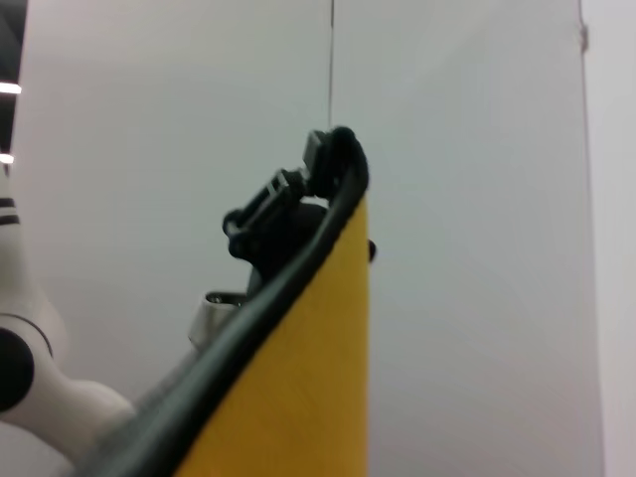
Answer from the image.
**Question:** distance camera the surface at (182, 153)
I need it in inches. Format: JSON
**Answer:** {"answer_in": 30.5}

**Question:** Distance of the surface at (90, 373) from camera < 70 in? Format: JSON
**Answer:** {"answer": true}

**Question:** distance from camera to the surface at (619, 161), in inches? Format: JSON
**Answer:** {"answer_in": 32.7}

**Question:** How far is the surface at (574, 393) from where the picture was taken, in inches? Format: JSON
**Answer:** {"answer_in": 31.9}

**Question:** Give me the direct distance from the surface at (619, 161) to the surface at (621, 223). I need it in inches. Format: JSON
**Answer:** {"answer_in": 3.3}

